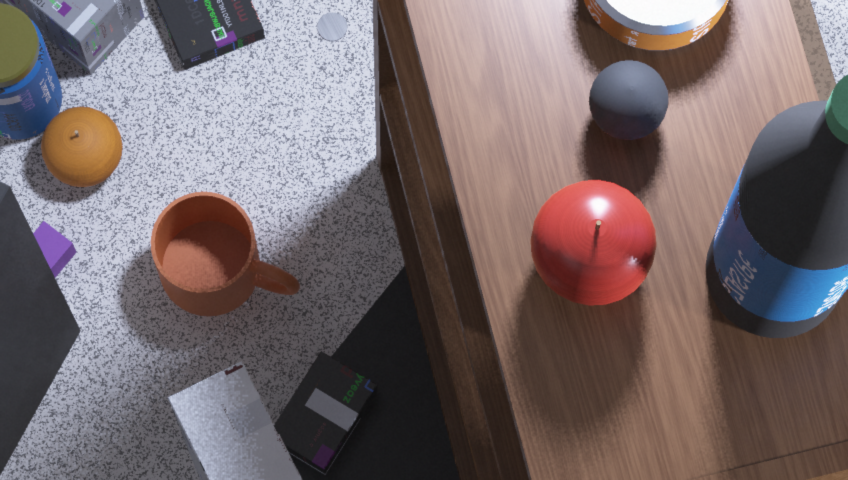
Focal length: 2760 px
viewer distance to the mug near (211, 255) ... 210 centimeters
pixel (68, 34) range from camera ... 208 centimeters
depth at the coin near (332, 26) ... 216 centimeters
